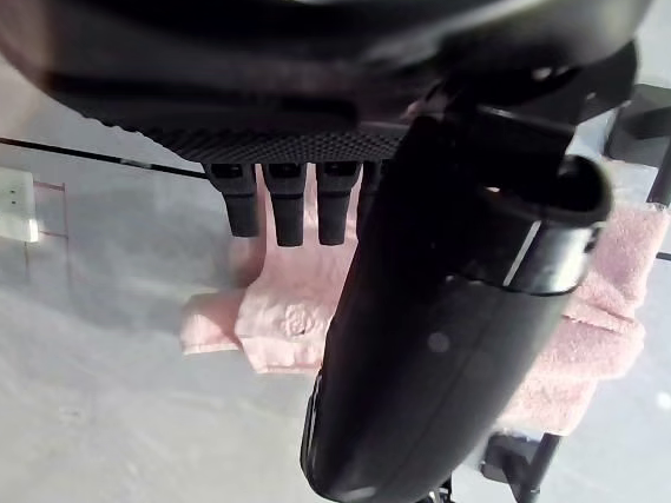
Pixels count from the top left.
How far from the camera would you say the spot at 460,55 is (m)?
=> 0.046 m
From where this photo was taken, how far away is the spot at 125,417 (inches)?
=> 17.8 in
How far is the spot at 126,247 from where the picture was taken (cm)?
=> 38.9 cm
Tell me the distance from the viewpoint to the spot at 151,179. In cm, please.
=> 36.9 cm
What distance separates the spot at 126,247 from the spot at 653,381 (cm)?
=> 54.5 cm
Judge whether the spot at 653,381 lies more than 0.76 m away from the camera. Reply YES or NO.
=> NO
